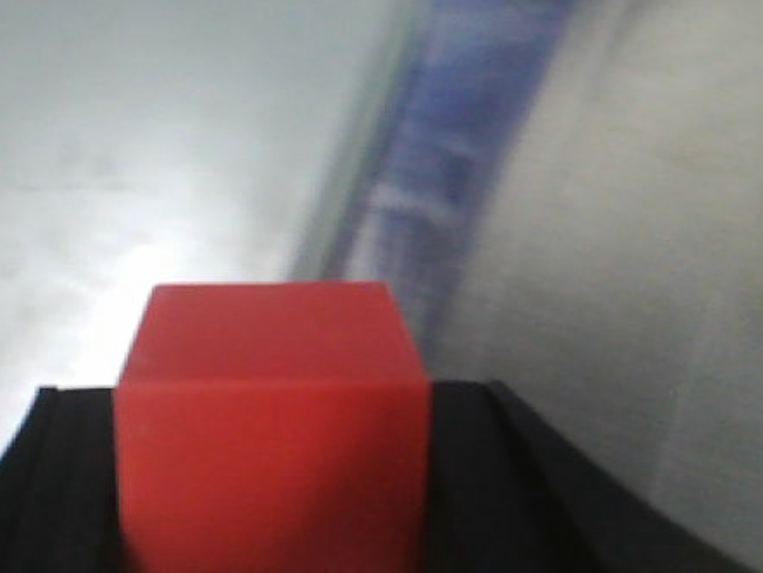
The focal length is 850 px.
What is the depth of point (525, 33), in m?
0.213
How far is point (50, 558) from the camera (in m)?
0.081
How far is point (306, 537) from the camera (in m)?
0.096
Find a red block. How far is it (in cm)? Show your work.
Pixel: (275, 401)
Edge pixels: (118, 465), (425, 465)
Size in pixels = 425 - 118 = 307 px
Physical size: about 3.4 cm
Depth = focal length * physical size / size in pixels = 850 * 3.4 / 307 = 9.4 cm
